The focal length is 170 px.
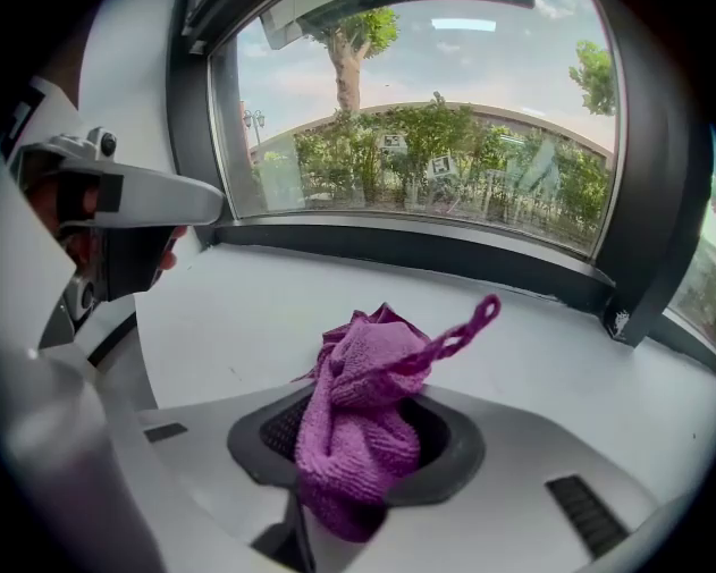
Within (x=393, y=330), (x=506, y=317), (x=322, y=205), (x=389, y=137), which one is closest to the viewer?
(x=393, y=330)

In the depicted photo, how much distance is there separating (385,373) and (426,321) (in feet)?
0.356

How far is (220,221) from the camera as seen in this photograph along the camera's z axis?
17.06 inches

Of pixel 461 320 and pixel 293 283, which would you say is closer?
pixel 461 320

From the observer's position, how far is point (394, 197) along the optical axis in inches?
11.03

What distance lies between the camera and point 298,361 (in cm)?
14.0

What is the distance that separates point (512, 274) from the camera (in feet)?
0.569

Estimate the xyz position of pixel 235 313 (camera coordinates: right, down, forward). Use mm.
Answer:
(-161, 35, 195)

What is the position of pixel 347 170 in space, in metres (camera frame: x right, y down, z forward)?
(-0.019, -0.217, 0.287)

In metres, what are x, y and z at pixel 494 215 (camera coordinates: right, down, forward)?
(0.214, -0.115, 0.218)

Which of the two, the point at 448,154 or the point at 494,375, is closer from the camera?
the point at 494,375

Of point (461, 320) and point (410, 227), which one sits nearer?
point (461, 320)

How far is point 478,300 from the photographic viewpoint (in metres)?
0.175

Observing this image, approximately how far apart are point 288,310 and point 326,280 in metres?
0.067

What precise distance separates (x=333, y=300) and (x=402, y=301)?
81mm

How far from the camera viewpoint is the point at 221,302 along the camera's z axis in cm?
21.7

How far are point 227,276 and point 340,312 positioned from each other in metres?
0.253

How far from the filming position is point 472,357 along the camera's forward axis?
0.124m

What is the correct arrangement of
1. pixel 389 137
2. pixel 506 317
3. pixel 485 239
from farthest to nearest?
pixel 389 137, pixel 485 239, pixel 506 317

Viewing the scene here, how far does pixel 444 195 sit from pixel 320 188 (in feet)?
0.793

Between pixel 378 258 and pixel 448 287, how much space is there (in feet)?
0.355

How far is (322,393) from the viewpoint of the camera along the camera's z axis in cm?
7.8

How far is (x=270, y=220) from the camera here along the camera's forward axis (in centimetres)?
35.1
